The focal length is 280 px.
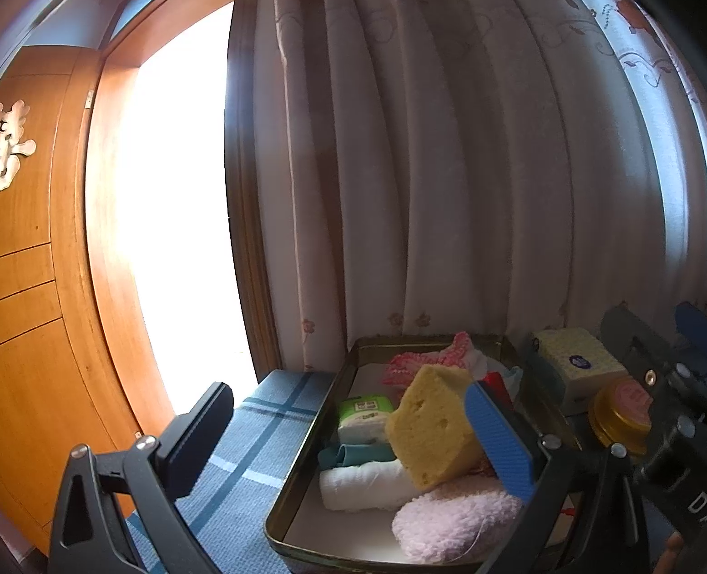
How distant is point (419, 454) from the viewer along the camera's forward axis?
13.6 centimetres

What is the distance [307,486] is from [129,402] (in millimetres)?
940

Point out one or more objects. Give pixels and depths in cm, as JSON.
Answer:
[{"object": "tin tray", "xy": [306, 440], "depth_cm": 16.7}]

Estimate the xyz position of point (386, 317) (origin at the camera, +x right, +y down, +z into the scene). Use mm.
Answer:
(37, 35, 318)

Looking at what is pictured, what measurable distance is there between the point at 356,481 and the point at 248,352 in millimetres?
314

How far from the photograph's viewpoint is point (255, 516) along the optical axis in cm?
13.9

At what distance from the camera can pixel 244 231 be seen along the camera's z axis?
0.37 m

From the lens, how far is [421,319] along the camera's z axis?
30.9 cm

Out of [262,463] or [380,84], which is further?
[380,84]

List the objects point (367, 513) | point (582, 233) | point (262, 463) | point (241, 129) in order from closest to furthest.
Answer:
point (367, 513) → point (262, 463) → point (582, 233) → point (241, 129)

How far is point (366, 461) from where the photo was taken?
16.6cm

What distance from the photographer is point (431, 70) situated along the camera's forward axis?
21.7cm

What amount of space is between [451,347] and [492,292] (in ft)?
0.38

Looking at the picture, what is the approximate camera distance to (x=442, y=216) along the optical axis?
262 mm

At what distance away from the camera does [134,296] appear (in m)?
0.75

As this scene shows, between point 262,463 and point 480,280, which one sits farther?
point 480,280

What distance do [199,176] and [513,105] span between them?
0.49 m

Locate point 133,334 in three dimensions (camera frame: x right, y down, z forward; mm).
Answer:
(-765, 152, 739)
